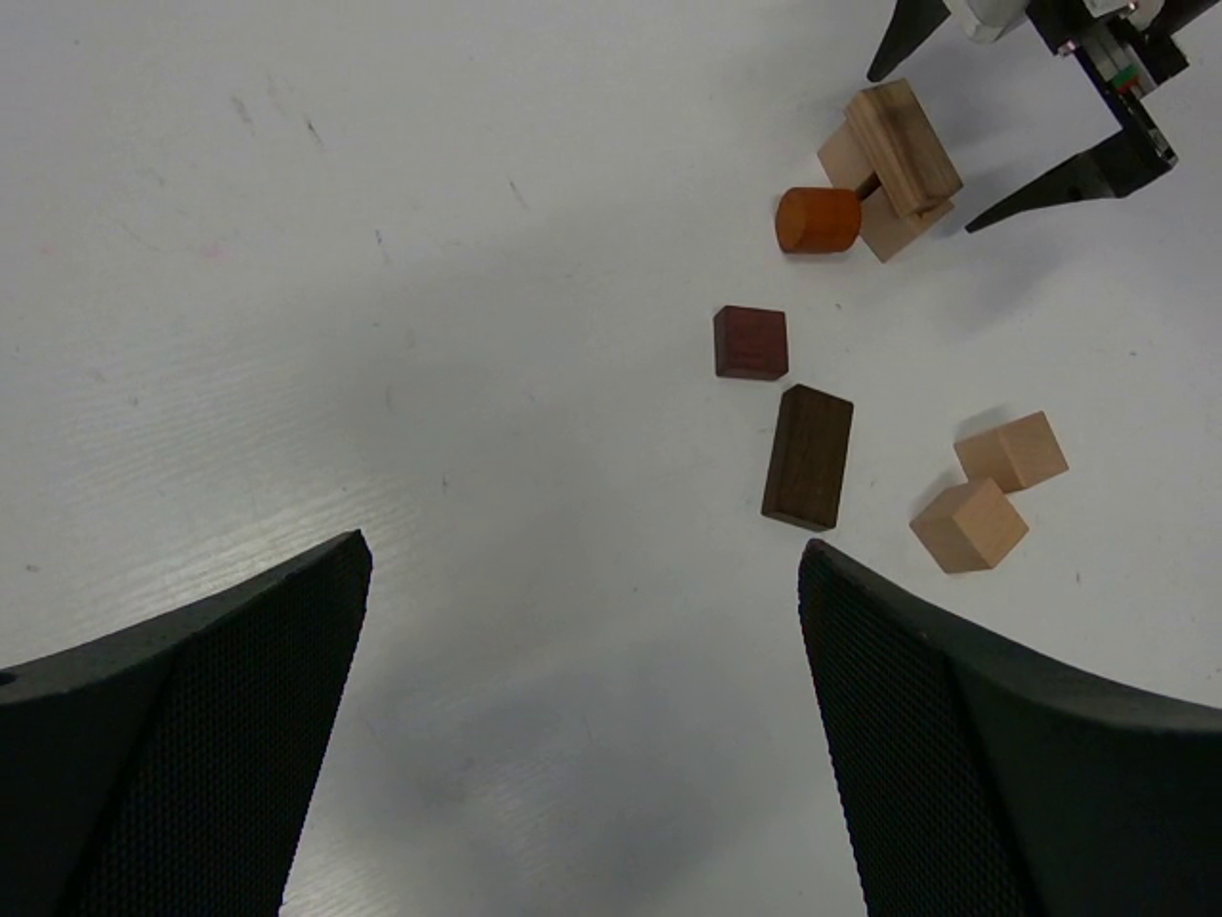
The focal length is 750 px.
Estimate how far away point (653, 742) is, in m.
0.292
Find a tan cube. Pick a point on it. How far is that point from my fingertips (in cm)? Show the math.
Where the fingertips would meet: pixel (578, 552), depth ≈ 14.9 cm
Tan cube: pixel (969, 526), depth ≈ 32.3 cm
Forward = object depth − fingertip depth = 32.3 − 14.9 = 17.4 cm
Right of the fingertips ≈ 16.3 cm
Down from the fingertips ≈ 1.0 cm
Distance = √(forward² + right² + down²) = √(17.4² + 16.3² + 1.0²) = 23.9 cm
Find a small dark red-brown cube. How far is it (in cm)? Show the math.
Pixel: (749, 335)
Edge pixels: (751, 308), (751, 379)
Span in the image = 379 − 308 = 71 px
True span ≈ 3.2 cm
Depth = focal length × true span ÷ span in the image = 750 × 3.2 ÷ 71 = 33.8 cm
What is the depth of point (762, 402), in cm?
33.8
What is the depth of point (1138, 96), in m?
0.246
